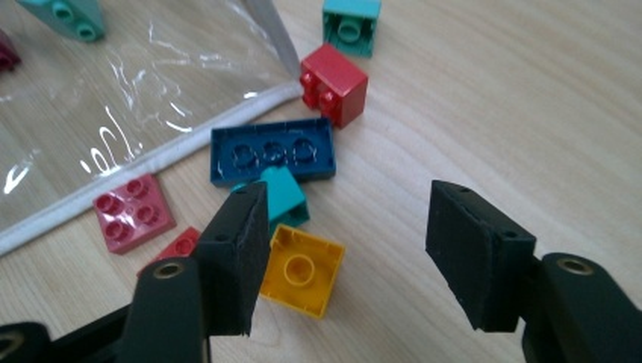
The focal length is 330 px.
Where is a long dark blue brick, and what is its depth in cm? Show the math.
Pixel: (273, 152)
Endpoints: (210, 160), (334, 147)
Size in pixels = √((334 − 210)² + (160 − 147)²) = 125 px
Actual size ≈ 6.4 cm
Distance from the camera = focal length × actual size / size in pixels = 330 × 6.4 / 125 = 16.9 cm
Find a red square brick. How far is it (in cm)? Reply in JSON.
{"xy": [335, 83], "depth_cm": 16.3}
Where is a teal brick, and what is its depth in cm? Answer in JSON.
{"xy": [350, 24], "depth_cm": 18.7}
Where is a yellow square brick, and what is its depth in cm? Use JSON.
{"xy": [303, 269], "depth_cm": 14.3}
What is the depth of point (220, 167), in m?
0.173
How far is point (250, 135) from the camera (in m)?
0.179
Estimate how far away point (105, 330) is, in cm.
6.1
